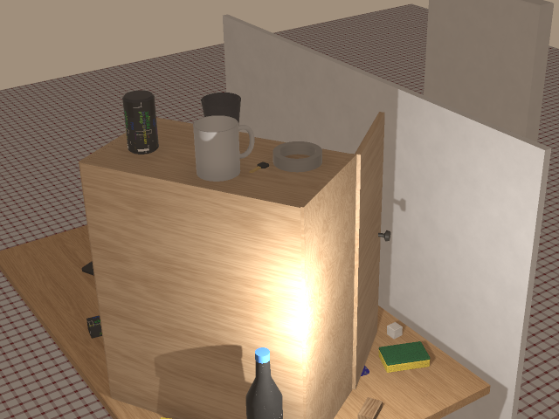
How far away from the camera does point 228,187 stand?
1741mm

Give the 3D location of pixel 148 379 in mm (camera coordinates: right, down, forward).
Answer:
(-300, 390, 2054)

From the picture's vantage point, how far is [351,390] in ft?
7.048

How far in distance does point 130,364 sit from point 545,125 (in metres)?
4.065

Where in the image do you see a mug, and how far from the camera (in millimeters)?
[219,147], 1733 millimeters

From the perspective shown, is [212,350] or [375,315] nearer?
[212,350]

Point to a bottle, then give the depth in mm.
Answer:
(264, 391), 1812 mm

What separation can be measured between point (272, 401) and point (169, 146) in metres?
0.582

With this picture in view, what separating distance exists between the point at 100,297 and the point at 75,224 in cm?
255.4

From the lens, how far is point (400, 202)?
7.859 ft

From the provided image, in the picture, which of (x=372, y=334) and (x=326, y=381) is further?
(x=372, y=334)

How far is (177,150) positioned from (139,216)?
6.56 inches

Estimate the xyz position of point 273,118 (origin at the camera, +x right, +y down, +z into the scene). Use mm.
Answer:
(-18, -289, 2834)

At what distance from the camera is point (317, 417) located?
1.956 m

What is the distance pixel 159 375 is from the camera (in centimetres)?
203.3

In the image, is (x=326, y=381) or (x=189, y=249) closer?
(x=189, y=249)

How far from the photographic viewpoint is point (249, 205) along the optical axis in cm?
170.8

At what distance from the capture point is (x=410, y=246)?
2411mm

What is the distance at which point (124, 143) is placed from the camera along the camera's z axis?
1.944m
